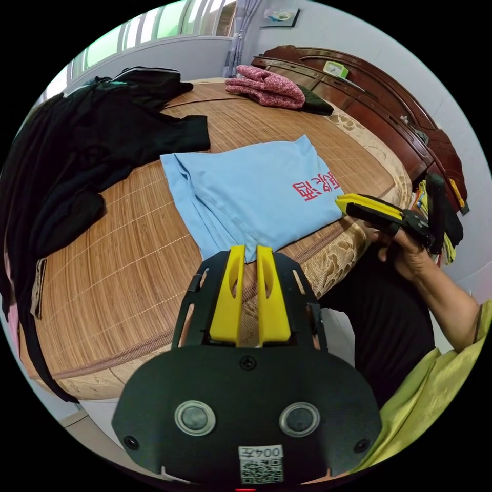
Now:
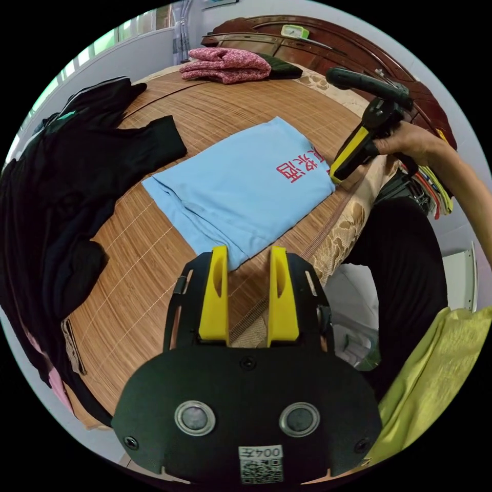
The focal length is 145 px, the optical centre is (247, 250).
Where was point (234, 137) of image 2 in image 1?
[255, 145]
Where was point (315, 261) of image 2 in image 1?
[306, 269]
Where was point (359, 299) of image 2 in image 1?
[345, 343]
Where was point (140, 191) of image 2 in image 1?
[158, 167]
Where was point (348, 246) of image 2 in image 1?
[343, 268]
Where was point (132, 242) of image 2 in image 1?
[133, 205]
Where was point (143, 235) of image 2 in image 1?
[146, 201]
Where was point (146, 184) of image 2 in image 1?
[165, 161]
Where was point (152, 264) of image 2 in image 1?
[142, 228]
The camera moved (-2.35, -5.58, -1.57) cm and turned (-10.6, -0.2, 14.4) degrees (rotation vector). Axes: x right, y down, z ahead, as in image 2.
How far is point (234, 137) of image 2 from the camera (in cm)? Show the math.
Same point in image 1: (255, 145)
Lens distortion: too large to triangulate
Estimated depth ≈ 27.3 cm
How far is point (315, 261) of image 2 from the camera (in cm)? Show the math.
Same point in image 1: (306, 269)
Lens distortion: small
Corrected for the turn = (306, 269) rotated by (10.6, 0.2, -14.4) degrees = (306, 227)
Shift in y = 227 - 261 = -34 px
Pixels from centre = 227 - 250 = -23 px
Depth = (focal length · move down - pixels from centre · move ahead) / shift = (145 · (-5.58) - (-23) · (-1.57)) / (-34) = (-809.1 - 36.11) / (-34) = -845.21 / (-34) = 24.9 cm
